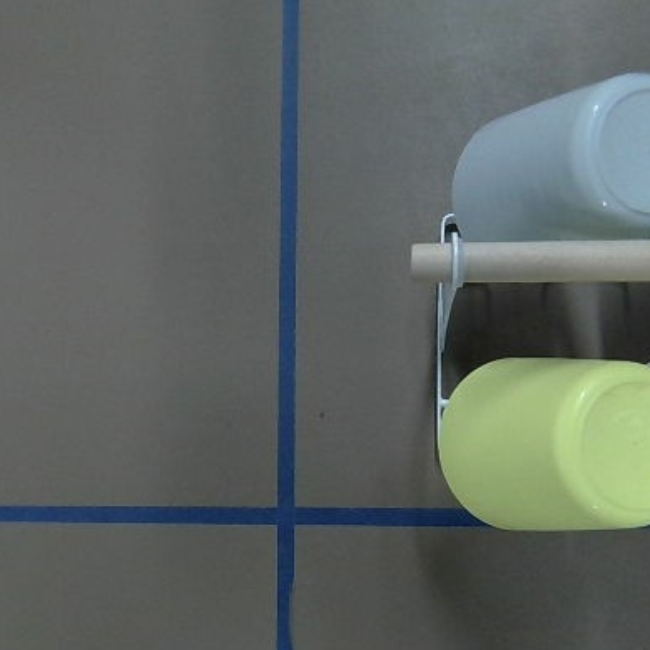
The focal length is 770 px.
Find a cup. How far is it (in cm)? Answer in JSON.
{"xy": [553, 443], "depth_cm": 26.1}
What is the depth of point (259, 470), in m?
0.441
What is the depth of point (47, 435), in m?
0.465
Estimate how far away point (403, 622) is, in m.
0.419
